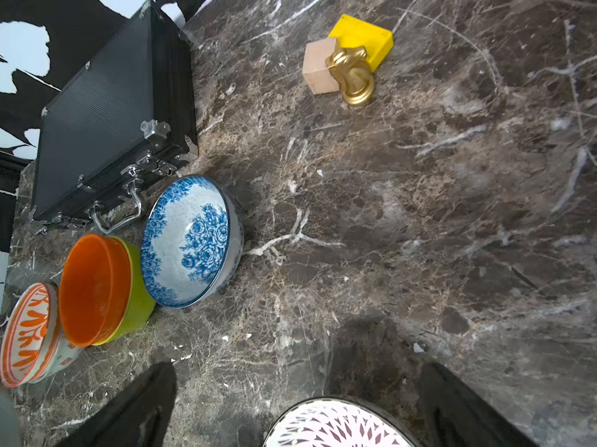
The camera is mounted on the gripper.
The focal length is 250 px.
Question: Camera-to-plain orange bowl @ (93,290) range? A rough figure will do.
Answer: 12 inches

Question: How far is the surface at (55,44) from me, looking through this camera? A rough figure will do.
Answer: 17 inches

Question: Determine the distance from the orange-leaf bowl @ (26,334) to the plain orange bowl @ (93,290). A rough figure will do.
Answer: 6 inches

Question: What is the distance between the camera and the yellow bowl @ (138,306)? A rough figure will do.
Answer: 10 inches

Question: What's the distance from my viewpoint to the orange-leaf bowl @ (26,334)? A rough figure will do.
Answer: 13 inches

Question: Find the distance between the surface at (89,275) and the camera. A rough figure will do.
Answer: 11 inches

